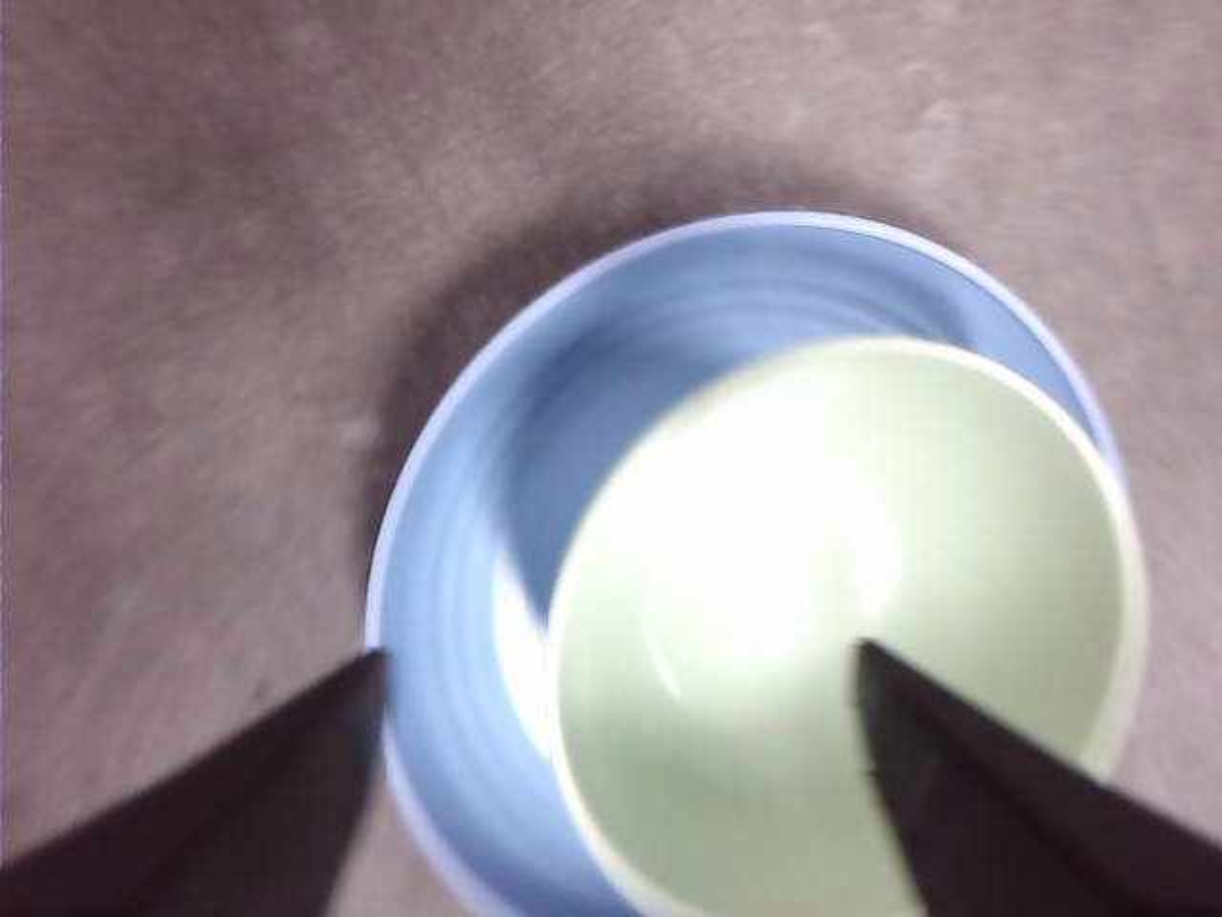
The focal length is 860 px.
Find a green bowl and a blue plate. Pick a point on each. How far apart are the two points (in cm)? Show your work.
Green bowl: pixel (892, 491), depth ≈ 22.7 cm
Blue plate: pixel (701, 297), depth ≈ 21.5 cm
Gap in the image plane ≈ 7.1 cm
Depth gap = 22.7 - 21.5 = 1.2 cm
Distance = √(gap in the image plane² + depth gap²) = √(7.1² + 1.2²) = 7.2 cm
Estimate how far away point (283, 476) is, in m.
0.21
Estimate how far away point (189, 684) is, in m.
0.21
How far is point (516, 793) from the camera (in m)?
0.22
